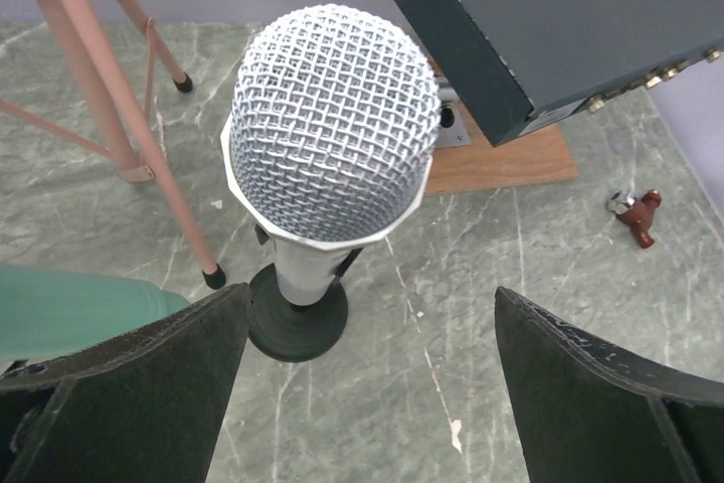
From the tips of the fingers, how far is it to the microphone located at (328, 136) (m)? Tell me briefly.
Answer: The distance from the fingertips to the microphone located at (328, 136) is 0.082 m.
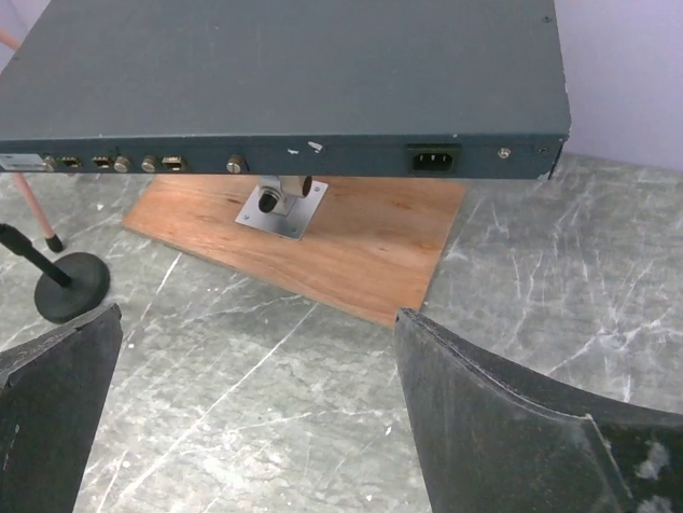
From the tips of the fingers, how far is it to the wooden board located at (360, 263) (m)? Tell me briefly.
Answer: The distance from the fingertips to the wooden board located at (360, 263) is 0.445 m.
